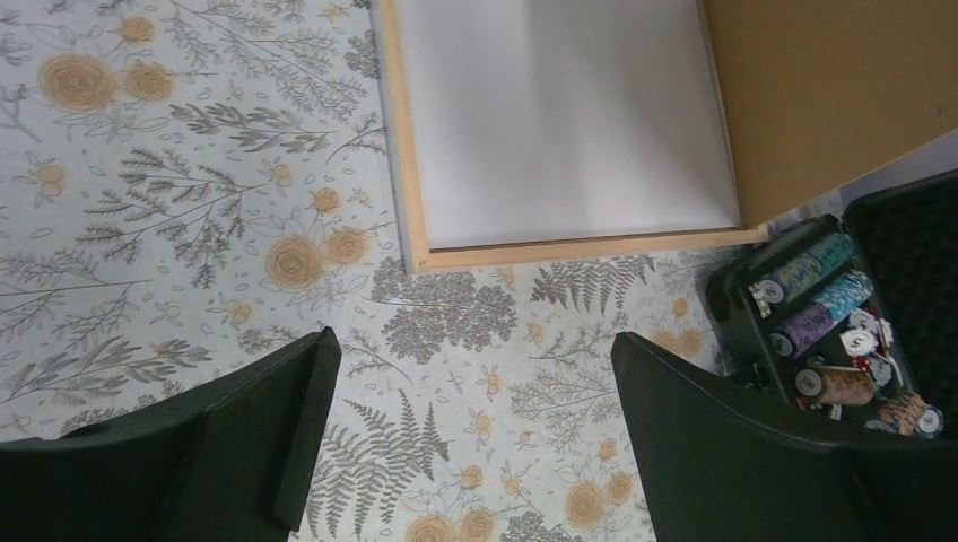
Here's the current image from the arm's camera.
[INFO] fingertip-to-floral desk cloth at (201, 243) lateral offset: Left 19.5 cm
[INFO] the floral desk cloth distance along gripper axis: 15.4 cm
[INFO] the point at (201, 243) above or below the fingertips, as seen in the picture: Above
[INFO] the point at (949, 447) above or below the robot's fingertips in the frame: Below
